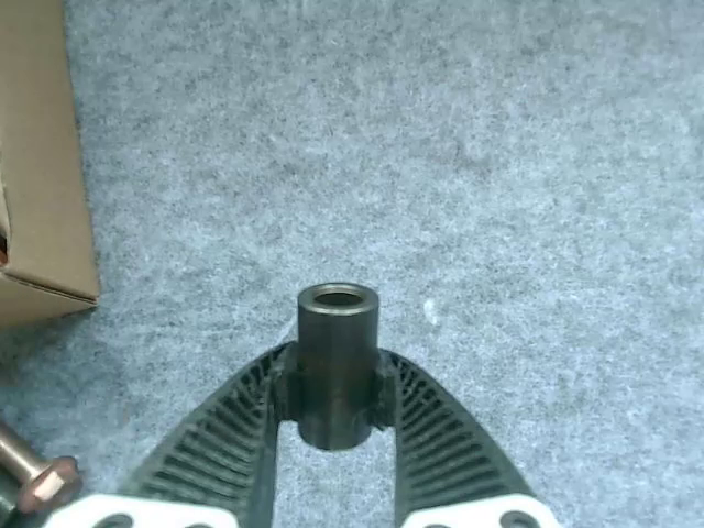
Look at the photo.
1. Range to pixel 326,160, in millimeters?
approx. 200mm
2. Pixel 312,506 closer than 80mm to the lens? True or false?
false
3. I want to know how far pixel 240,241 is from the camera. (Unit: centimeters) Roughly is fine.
approx. 19cm
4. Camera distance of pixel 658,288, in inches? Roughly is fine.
approx. 7in
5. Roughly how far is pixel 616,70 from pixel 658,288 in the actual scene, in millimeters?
approx. 90mm
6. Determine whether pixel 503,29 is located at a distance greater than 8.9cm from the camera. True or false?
true
